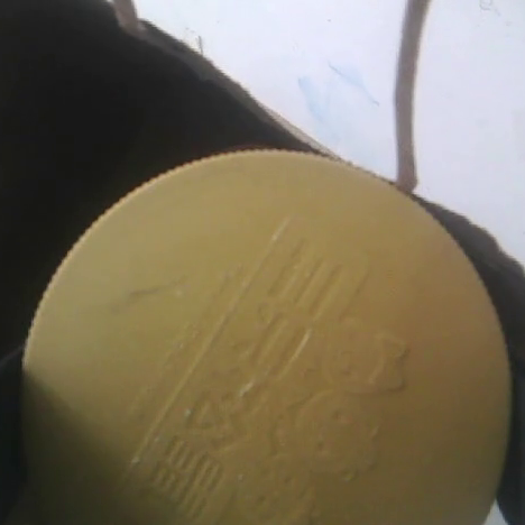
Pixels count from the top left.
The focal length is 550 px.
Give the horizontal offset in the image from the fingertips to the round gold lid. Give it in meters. 0.010 m right, more or less.
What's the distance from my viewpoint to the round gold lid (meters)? 0.078 m, roughly.
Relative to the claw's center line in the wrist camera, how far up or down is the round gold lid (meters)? 0.033 m up in the wrist view.
